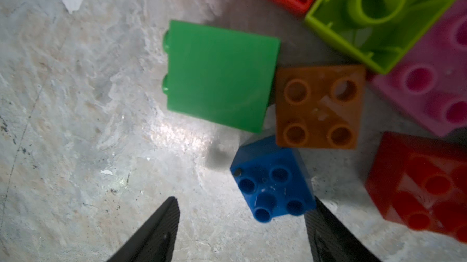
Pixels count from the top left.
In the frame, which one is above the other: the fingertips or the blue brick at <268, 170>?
the blue brick at <268, 170>

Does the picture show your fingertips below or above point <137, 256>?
above

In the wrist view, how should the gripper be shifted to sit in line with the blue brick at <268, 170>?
right 13 mm, up 28 mm

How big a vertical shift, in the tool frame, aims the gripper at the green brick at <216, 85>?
up 66 mm

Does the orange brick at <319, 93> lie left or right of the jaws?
right

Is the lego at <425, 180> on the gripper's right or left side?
right

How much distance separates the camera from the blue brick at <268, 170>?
~80 mm

